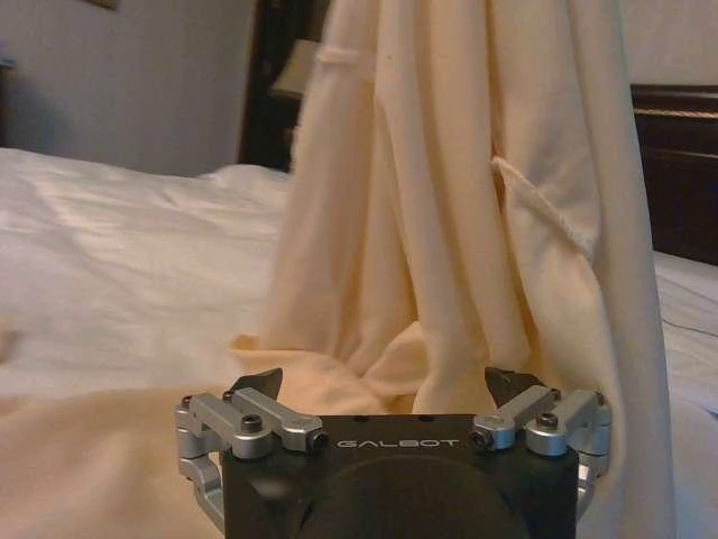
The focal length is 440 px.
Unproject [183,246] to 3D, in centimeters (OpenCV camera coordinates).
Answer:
(-28.3, -4.7, 70.4)

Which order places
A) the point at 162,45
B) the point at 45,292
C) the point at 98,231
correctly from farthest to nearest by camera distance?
the point at 162,45 > the point at 98,231 > the point at 45,292

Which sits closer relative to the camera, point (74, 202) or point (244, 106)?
point (74, 202)

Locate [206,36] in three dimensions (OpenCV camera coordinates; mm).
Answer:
(-1164, -1811, 3321)

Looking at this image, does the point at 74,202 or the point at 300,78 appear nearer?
the point at 74,202

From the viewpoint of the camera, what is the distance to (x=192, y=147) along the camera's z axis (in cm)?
351.8

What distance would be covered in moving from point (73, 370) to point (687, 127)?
1830mm

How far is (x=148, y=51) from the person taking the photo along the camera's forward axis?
3.104 m

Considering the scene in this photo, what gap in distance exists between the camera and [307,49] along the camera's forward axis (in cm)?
243.3

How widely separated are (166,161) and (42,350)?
3.438 metres

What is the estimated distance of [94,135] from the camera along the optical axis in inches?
120.14

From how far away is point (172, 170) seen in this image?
346.7cm

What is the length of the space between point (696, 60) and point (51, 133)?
136.69 inches

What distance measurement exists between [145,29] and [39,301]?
10.974ft

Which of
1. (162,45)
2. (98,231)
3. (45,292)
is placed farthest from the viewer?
(162,45)

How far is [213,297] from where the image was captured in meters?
0.556

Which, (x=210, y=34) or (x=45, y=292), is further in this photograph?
(x=210, y=34)

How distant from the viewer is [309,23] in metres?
2.962

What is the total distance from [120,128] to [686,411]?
3591mm

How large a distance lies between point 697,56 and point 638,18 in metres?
0.236

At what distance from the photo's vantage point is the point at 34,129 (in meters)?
2.827

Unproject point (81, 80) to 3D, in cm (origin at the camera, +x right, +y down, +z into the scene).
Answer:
(-185.2, -129.6, 290.4)

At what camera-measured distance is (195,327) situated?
46.4cm
